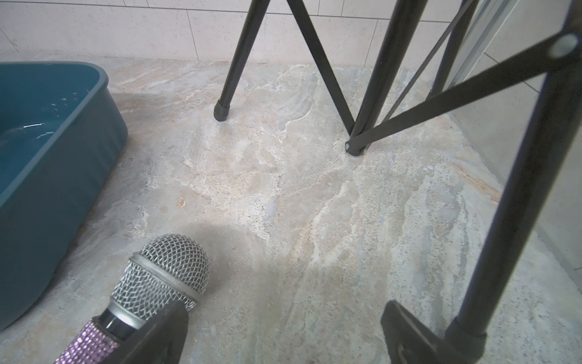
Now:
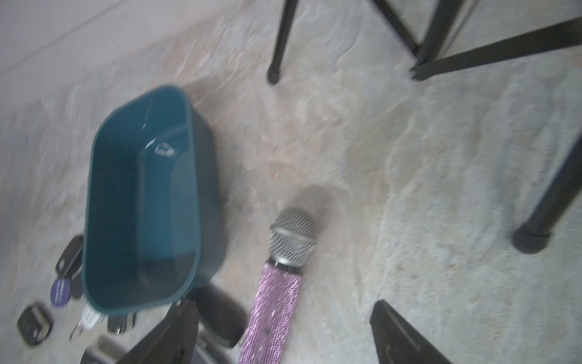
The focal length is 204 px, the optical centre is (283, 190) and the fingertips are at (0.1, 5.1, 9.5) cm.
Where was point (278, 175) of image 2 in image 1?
[186, 204]
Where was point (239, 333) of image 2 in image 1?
out of view
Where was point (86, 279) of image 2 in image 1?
out of view
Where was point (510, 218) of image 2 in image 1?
[439, 313]
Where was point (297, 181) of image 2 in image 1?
[208, 216]
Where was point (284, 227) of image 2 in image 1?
[154, 259]
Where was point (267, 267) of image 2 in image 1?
[92, 327]
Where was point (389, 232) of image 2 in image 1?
[305, 307]
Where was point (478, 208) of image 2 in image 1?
[406, 294]
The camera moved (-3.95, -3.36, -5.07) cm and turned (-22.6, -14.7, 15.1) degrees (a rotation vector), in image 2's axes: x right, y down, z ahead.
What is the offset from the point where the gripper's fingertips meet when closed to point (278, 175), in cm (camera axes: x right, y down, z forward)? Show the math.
In image 1: (186, 204)
Lens distortion: small
Corrected for the turn = (186, 204) rotated by (22.6, 14.7, -15.1) degrees = (239, 141)
Shift in x = 239 - 278 = -39 px
Pixels from centre = 239 - 283 = -44 px
Depth = (focal length * move right - pixels from centre * move ahead) / shift = (204 * (-3.95) - (-44) * (-5.07)) / (-39) = (-805.8 - 223.08) / (-39) = -1028.88 / (-39) = 26.4 cm
Right of the camera = (x - centre x) * depth / focal length = (278 - 283) * 26.4 / 204 = -0.6 cm
Down from the camera = (y - centre y) * depth / focal length = (175 - 190) * 26.4 / 204 = -1.9 cm
Offset = (right, down, depth) - fingertips = (-0.6, -1.9, 26.4) - (0.1, 5.1, 9.5) = (-0.7, -7.0, 16.9) cm
Between the fingers? no
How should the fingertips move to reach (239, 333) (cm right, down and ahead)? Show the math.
In image 1: out of view, so can't triangulate
Estimated depth: about 22.6 cm
Right of the camera: about -4.9 cm
Down from the camera: about 14.7 cm
Offset = (right, down, depth) - fingertips = (-4.9, 14.7, 22.6) - (0.1, 5.1, 9.5) = (-5.0, 9.6, 13.1) cm
Between the fingers? no
